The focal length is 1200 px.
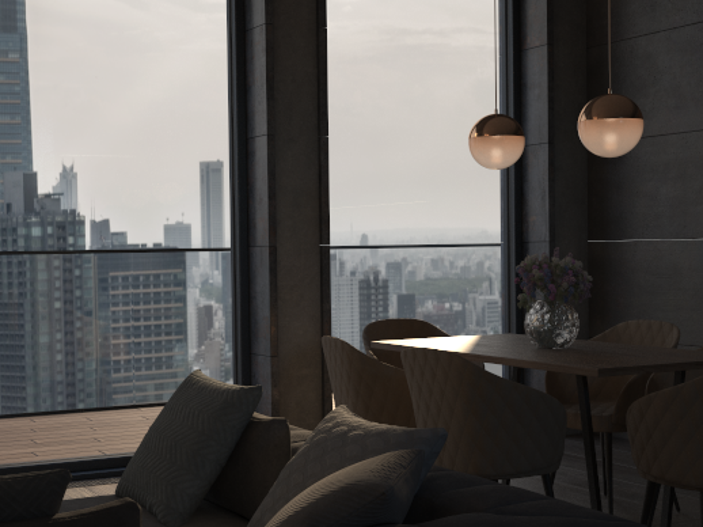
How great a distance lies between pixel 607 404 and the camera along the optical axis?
5.41 metres

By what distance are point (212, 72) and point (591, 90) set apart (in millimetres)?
2447

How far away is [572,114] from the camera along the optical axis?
24.8ft

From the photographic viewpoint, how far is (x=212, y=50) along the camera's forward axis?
663 centimetres

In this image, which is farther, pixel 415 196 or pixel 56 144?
pixel 415 196

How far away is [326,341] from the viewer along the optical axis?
4.84 metres

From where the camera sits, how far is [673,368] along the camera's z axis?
427 cm

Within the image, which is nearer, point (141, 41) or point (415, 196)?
point (141, 41)

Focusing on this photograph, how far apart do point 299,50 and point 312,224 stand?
956 mm

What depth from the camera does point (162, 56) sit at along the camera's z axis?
255 inches

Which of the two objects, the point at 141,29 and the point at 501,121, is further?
the point at 141,29

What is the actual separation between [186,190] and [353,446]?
3.67 meters

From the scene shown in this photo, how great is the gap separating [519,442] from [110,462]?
9.41 feet

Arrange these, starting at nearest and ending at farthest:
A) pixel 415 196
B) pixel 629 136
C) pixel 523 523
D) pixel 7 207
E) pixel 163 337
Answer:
pixel 523 523 → pixel 629 136 → pixel 7 207 → pixel 163 337 → pixel 415 196

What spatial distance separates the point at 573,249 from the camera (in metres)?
7.58

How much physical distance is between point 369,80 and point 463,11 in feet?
2.67

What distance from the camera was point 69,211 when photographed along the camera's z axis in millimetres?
6222

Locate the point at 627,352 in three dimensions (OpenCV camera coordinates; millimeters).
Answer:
(1055, 343, 4695)

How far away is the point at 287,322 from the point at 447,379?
99.3 inches

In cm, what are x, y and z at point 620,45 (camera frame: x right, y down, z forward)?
(160, -130, 736)

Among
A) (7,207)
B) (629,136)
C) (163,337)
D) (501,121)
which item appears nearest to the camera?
(629,136)

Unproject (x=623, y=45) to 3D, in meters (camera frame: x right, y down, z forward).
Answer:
(1.62, -1.30, 7.35)

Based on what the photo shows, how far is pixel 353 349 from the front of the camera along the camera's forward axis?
463cm
